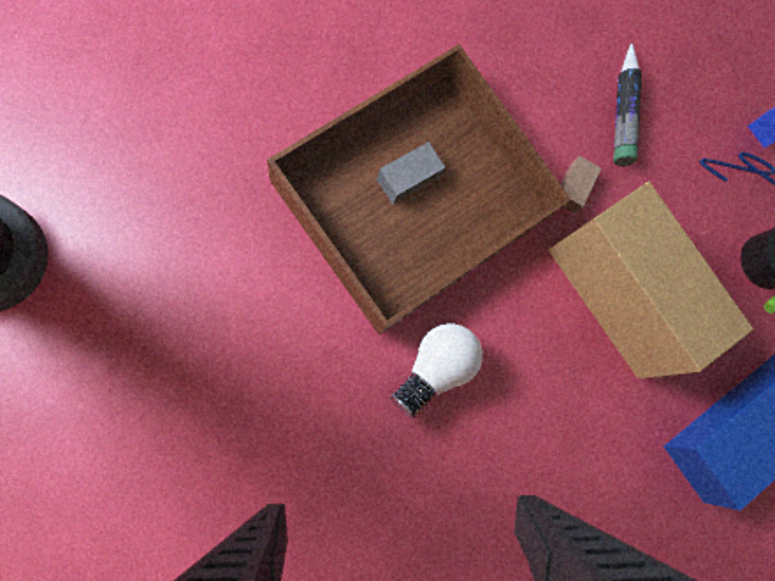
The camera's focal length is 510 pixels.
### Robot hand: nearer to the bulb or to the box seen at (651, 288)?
the bulb

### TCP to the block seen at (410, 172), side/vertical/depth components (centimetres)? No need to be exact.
right: 4 cm, then up: 9 cm, then forward: 33 cm

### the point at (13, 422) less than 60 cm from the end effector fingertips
yes

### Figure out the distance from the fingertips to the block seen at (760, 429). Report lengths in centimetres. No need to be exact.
~41 cm

